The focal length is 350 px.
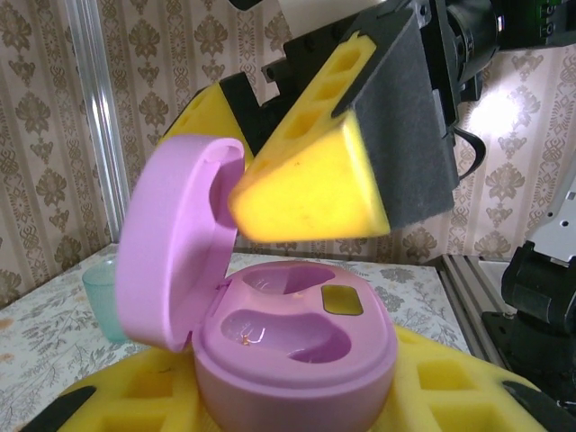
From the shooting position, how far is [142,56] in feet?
2.318

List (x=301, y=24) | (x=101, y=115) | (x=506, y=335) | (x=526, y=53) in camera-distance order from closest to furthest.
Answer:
(x=301, y=24), (x=506, y=335), (x=526, y=53), (x=101, y=115)

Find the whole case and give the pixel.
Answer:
(297, 360)

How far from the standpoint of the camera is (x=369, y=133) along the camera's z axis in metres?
0.082

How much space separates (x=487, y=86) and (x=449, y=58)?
1.990 feet

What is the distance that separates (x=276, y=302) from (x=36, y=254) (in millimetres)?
724

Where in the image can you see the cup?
(103, 297)

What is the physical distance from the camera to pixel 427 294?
0.583 meters

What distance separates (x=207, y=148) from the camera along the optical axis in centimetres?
7.1

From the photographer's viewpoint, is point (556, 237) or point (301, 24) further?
point (556, 237)

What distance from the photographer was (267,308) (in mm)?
73

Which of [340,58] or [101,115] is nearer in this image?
[340,58]

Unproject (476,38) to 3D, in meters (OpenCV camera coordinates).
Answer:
(0.095, -0.092, 0.178)

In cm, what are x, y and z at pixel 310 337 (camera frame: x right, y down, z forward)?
(0.4, 2.4, 6.8)

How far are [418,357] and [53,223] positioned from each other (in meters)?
0.767

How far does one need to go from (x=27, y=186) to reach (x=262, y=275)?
2.272 feet

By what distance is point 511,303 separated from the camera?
396 millimetres

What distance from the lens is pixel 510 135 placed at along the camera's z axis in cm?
62.9

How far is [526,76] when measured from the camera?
0.596m

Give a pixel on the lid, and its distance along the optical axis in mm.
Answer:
(171,243), 62 mm
